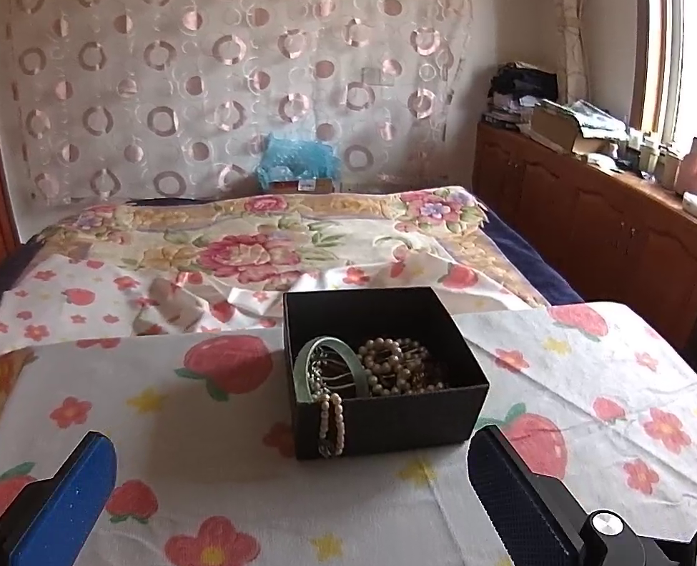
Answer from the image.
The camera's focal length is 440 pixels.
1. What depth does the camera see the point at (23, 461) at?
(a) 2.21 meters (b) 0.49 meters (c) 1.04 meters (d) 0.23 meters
(d) 0.23 meters
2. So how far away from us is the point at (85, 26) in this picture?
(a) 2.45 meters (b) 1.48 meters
(b) 1.48 meters
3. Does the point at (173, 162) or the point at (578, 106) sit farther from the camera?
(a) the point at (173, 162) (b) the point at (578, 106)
(a) the point at (173, 162)
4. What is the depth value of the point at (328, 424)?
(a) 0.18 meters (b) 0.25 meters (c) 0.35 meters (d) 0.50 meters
(b) 0.25 meters
